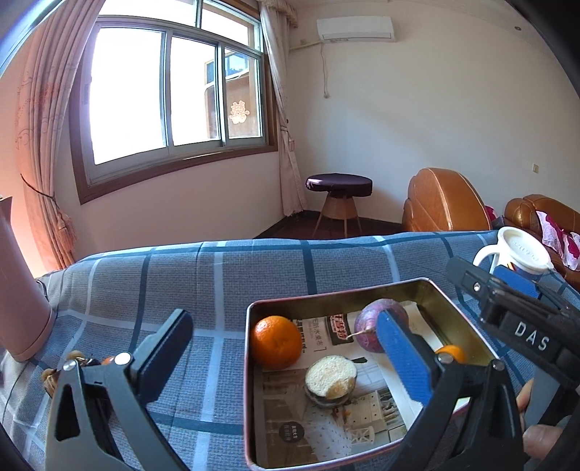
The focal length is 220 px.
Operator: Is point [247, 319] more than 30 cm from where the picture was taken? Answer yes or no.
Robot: No
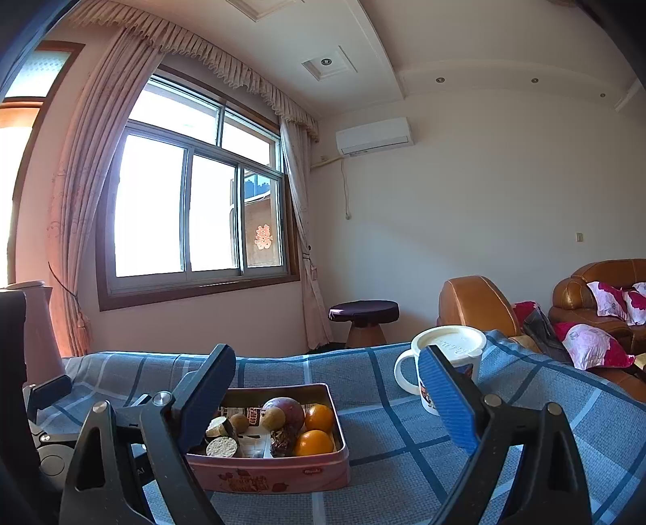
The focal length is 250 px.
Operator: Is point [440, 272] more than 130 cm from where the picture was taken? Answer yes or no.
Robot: Yes
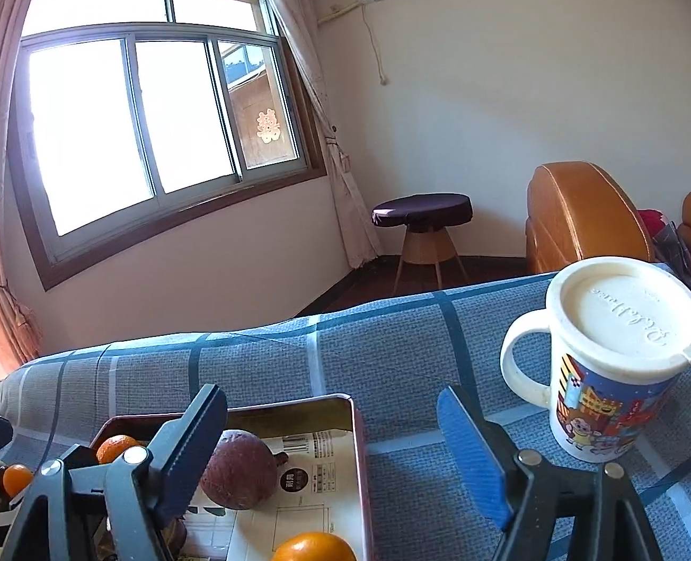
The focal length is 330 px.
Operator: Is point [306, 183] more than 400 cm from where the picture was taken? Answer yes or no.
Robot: No
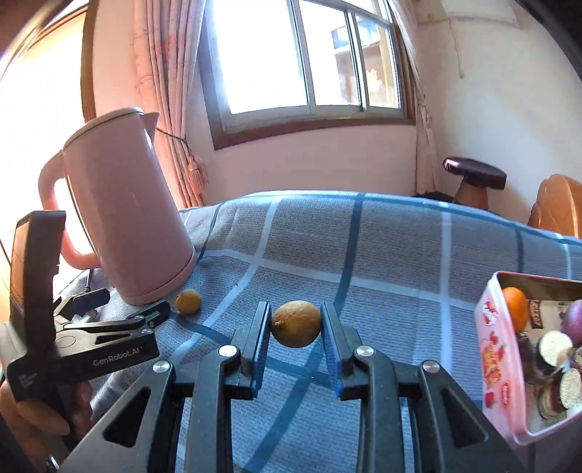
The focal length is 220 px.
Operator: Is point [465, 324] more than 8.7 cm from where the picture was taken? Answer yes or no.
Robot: Yes
